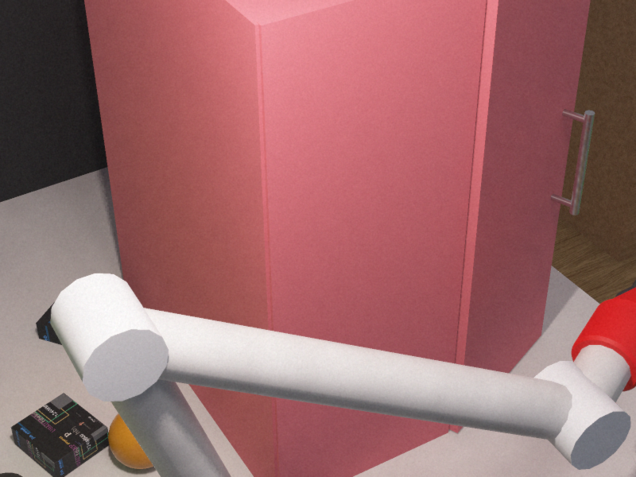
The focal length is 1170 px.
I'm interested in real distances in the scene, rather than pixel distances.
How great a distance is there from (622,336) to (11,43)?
97.7 centimetres

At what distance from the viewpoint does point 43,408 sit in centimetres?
139.8

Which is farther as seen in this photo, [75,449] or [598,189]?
[598,189]

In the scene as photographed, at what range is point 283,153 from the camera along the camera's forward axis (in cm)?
103.2

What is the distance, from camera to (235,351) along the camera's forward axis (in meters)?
0.932

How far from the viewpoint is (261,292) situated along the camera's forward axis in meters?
1.134

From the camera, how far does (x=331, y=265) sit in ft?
3.742

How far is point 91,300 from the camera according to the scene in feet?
2.950

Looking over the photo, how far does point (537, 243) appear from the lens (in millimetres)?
1387

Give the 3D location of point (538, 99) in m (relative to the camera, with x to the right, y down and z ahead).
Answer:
(0.231, -0.145, 1.224)

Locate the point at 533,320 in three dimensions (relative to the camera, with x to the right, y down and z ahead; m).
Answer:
(0.274, 0.105, 1.486)

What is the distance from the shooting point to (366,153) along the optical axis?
1084 mm

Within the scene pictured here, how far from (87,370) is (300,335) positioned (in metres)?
0.337

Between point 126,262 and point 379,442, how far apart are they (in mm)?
438

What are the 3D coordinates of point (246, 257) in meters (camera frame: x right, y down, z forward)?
(-0.069, 0.019, 1.139)

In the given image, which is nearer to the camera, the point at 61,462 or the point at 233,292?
the point at 233,292

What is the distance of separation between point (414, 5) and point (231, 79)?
172mm

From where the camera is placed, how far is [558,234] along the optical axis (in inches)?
122.50

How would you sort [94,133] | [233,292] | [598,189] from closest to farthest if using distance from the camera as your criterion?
[233,292] → [94,133] → [598,189]

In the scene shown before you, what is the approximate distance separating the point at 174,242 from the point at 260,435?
0.239 m

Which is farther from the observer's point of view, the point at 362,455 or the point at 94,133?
the point at 94,133

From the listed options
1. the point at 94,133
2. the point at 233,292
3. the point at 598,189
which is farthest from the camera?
the point at 598,189

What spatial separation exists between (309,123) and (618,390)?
0.389 meters
